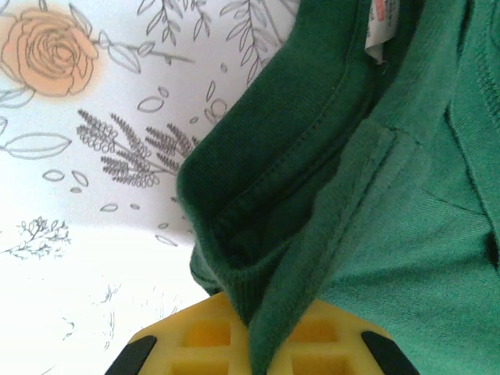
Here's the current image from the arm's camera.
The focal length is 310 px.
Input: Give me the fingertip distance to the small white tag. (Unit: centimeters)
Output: Around 10 cm to the small white tag.
